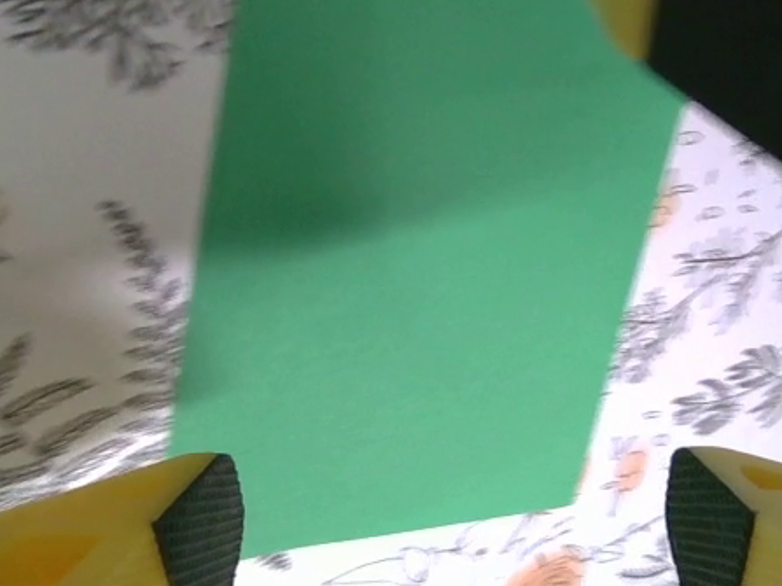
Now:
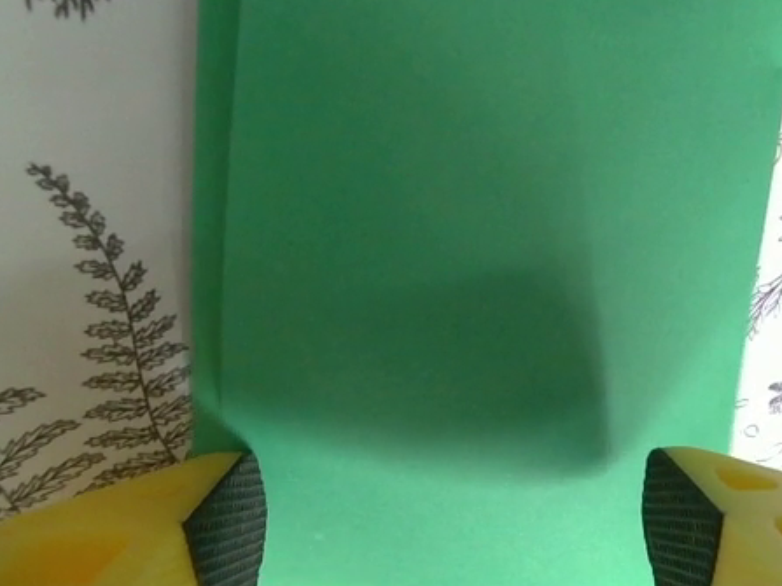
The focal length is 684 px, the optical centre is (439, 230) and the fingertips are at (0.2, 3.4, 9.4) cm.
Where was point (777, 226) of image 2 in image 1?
[669, 264]
